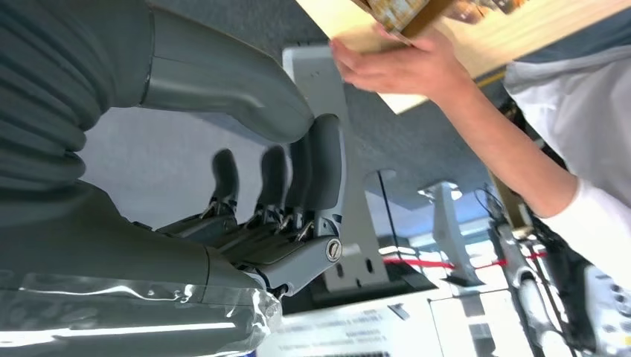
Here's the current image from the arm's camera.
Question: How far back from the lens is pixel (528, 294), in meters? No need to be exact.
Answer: Around 1.44 m.

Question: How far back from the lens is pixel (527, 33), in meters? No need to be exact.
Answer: Around 0.44 m.

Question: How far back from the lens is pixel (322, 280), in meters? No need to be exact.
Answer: Around 1.12 m.

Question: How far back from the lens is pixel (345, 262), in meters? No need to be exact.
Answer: Around 1.15 m.

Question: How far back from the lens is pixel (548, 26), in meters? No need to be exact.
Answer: Around 0.43 m.

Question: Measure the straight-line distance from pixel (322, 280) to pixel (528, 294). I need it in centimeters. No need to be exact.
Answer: Around 97 cm.

